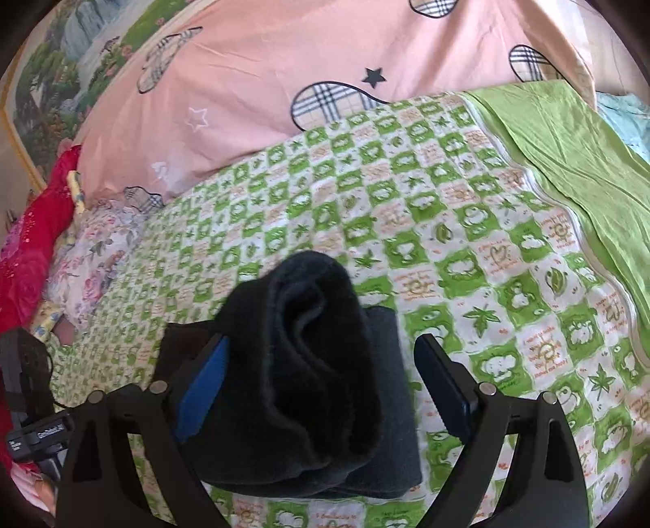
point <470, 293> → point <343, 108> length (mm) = 369
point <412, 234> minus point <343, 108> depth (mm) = -149
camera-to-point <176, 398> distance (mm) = 61
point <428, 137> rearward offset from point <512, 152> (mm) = 64
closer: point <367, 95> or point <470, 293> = point <470, 293>
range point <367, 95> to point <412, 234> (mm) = 294
